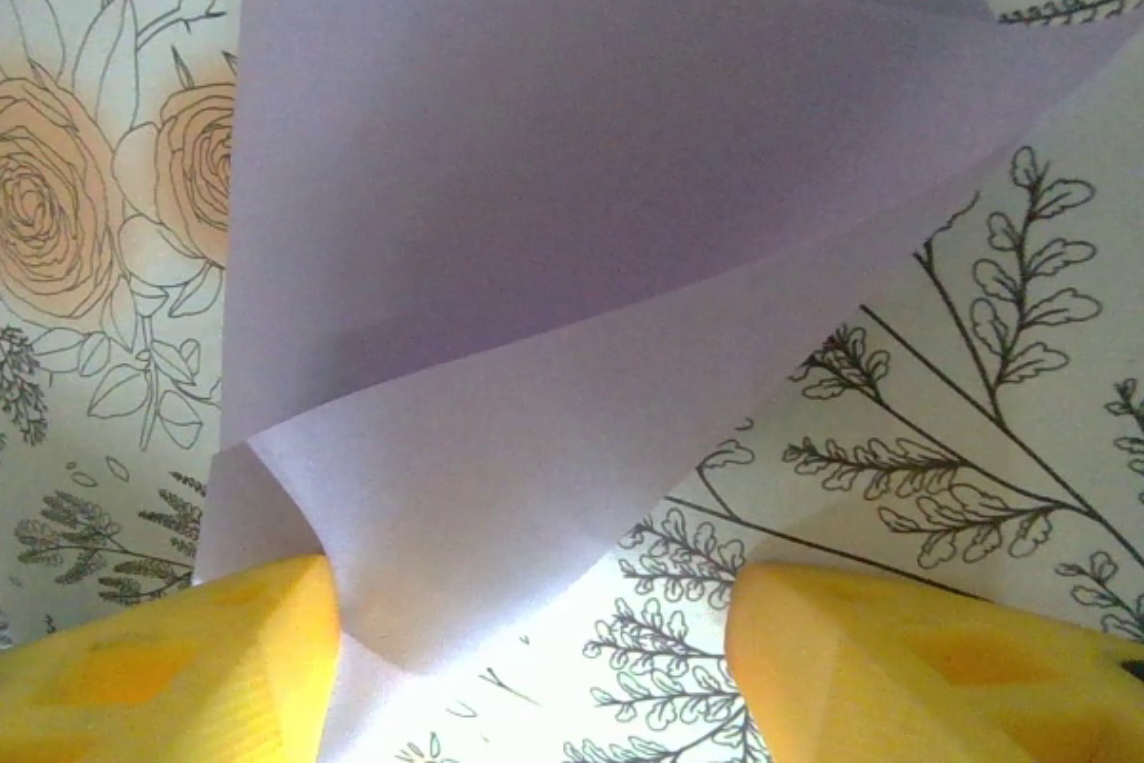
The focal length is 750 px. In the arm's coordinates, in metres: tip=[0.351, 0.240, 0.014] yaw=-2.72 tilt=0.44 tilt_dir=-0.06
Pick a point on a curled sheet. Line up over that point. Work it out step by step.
Curled sheet: pixel (560, 200)
Going straight down, the gripper lands at: (555, 583)
Gap right in the image ≈ 0.002 m
Gap up in the image ≈ 0.048 m
Image right, in the arm's axes = (cos(yaw), sin(yaw)) = (cos(-2.72), sin(-2.72)) = (-0.912, -0.409)
Image up, in the arm's axes = (-sin(yaw), cos(yaw)) = (0.409, -0.912)
Move = gap right × image right + gap up × image up = 0.002 × (-0.912, -0.409) + 0.048 × (0.409, -0.912) = (0.018, -0.045) m
New position = tip + move = (0.351, 0.240) + (0.018, -0.045) = (0.369, 0.195) m
Distance to move = √(0.018² + (-0.045)²) = 0.048 m
Lined up already (within 0.02 m)? 0.048 ≥ 0.02, so no
